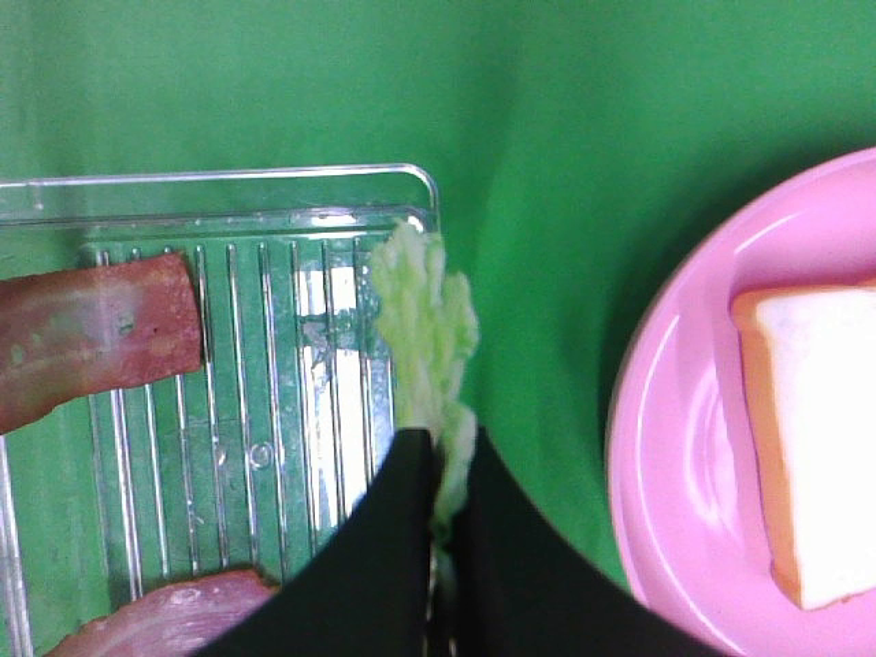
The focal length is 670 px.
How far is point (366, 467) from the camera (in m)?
0.247
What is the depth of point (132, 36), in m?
0.229
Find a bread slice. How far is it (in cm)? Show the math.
Pixel: (808, 336)
Endpoints: (802, 288), (823, 605)
Span in pixels = sqrt((823 - 802)^2 + (605 - 288)^2) = 318 px
Real span: about 10.8 cm
Depth = focal length * real span / span in pixels = 670 * 10.8 / 318 = 22.8 cm
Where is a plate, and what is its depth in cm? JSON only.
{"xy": [682, 466], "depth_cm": 24.2}
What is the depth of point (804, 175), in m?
0.209
